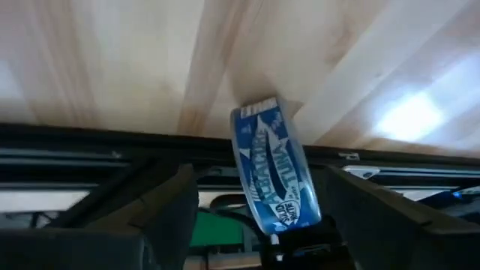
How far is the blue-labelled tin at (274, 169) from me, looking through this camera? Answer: ~13.6 cm.
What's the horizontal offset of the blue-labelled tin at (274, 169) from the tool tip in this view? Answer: Right by 0.7 cm.
